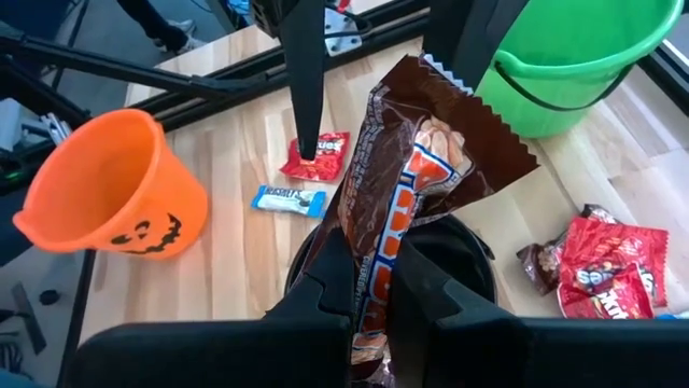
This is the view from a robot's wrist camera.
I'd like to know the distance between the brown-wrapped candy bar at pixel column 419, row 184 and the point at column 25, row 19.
Around 363.3 cm.
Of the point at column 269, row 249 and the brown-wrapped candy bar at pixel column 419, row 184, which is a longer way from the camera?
The point at column 269, row 249.
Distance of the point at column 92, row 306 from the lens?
Depth: 45.1 cm.
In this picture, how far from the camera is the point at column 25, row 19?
Around 255.5 cm.
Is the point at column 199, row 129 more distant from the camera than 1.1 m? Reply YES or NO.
NO
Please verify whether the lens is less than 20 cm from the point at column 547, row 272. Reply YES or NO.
NO
